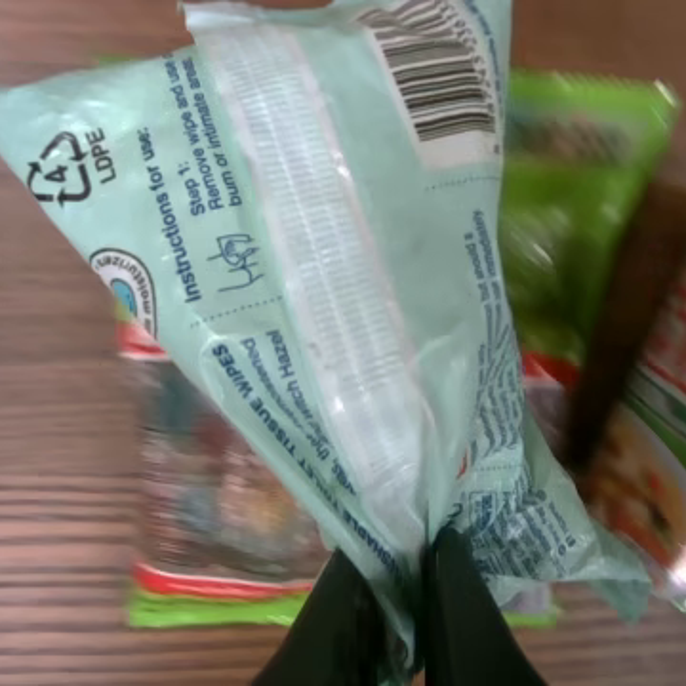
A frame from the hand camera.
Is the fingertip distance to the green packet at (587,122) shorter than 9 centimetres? Nope
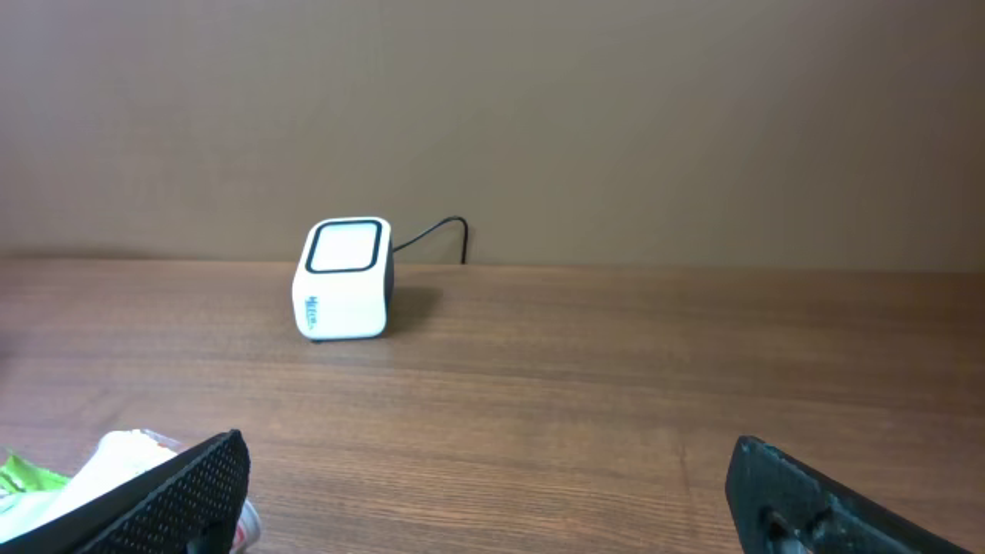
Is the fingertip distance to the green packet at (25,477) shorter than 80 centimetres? Yep
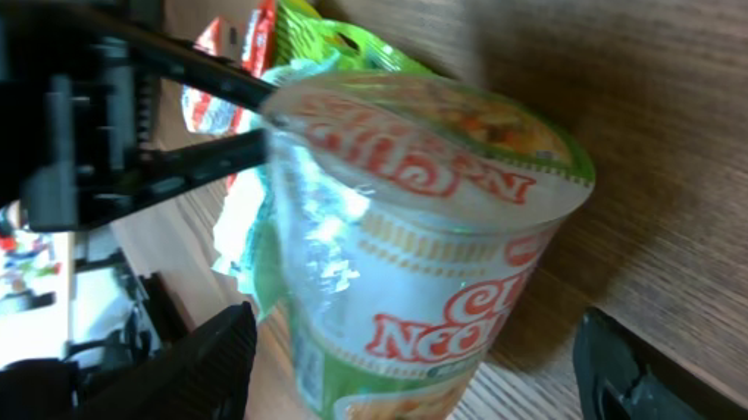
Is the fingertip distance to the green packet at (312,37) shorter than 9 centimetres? Nope
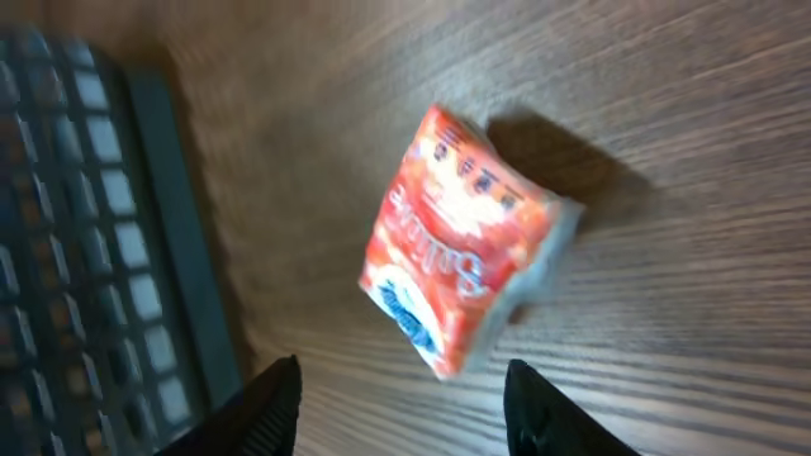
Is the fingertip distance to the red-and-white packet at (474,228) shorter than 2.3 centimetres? Nope
